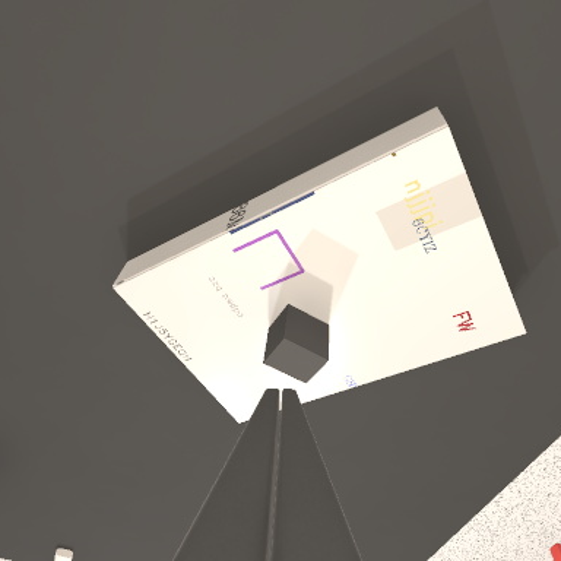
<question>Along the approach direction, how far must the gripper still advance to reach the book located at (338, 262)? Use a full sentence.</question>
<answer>Looking down the gripper's axis, the fingertips are behind the book located at (338, 262) by 10.7 cm.</answer>
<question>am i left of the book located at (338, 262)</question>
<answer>yes</answer>
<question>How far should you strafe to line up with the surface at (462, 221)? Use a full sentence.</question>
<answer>Relative to the jaws, the side-to-side position of the surface at (462, 221) is 7.4 cm to the right.</answer>
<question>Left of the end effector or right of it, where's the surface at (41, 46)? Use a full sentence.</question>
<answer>Relative to my fingers, the surface at (41, 46) is on my left.</answer>
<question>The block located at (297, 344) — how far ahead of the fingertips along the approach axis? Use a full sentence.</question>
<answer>The along-axis distance from the fingertips to the block located at (297, 344) works out to 8.3 cm.</answer>
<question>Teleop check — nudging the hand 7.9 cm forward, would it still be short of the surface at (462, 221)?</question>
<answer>yes</answer>
